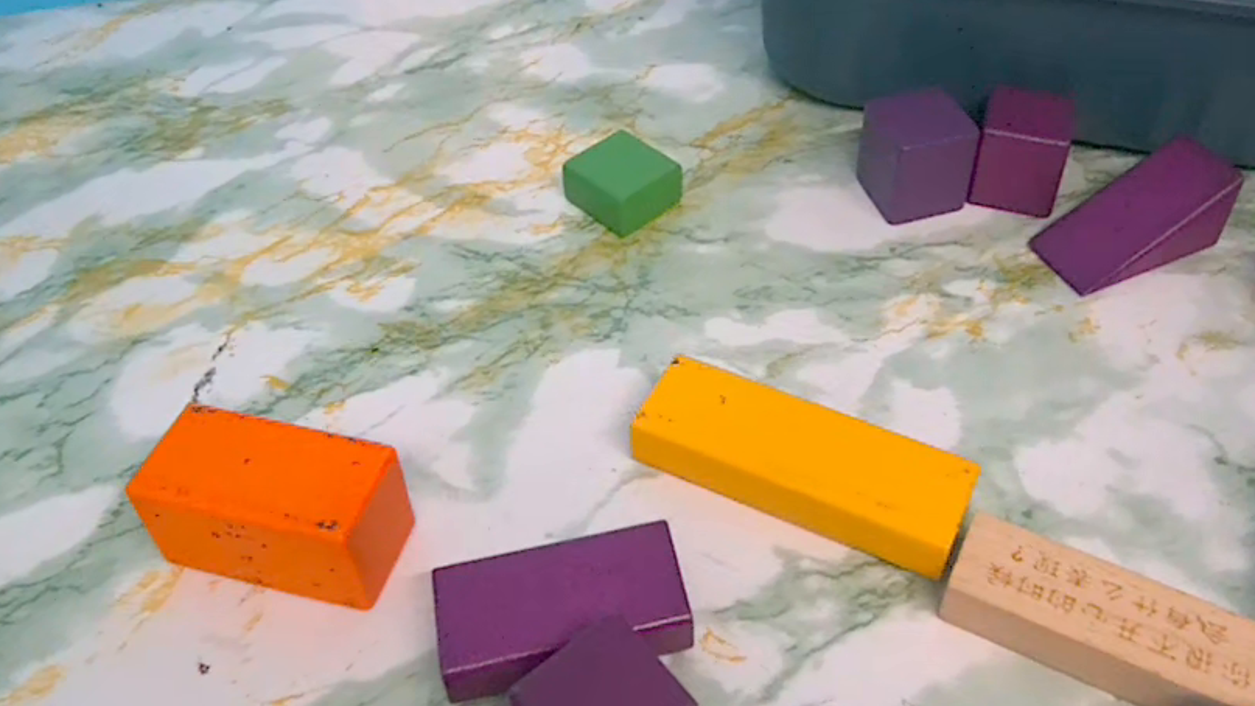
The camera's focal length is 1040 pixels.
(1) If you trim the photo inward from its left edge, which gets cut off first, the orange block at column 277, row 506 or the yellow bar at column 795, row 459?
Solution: The orange block
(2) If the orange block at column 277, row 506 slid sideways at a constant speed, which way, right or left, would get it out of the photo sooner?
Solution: Left
